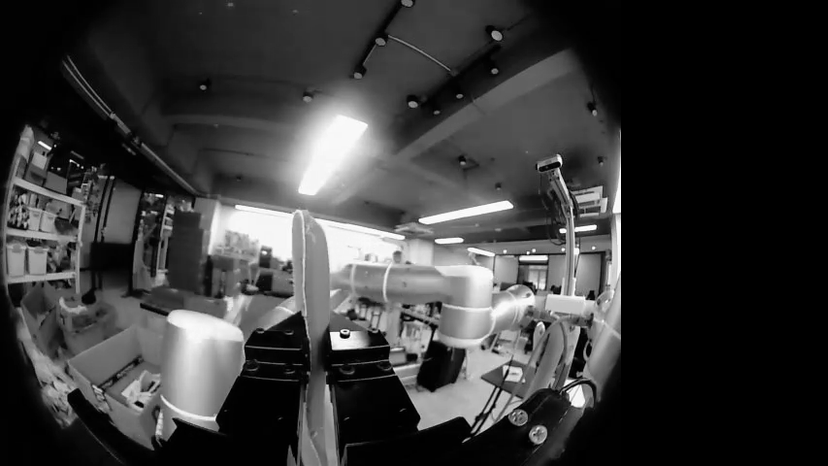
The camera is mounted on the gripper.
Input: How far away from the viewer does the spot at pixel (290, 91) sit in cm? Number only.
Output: 194
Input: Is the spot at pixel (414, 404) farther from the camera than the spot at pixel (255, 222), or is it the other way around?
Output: spot at pixel (255, 222)
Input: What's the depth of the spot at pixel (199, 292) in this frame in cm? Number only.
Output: 150
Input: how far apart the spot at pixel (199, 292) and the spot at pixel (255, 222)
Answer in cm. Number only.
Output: 358
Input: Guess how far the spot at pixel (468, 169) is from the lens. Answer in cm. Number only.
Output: 257
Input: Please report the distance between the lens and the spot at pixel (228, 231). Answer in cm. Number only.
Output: 477
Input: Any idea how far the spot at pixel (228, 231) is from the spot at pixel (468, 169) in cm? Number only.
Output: 528
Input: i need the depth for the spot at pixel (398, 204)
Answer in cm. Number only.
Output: 450
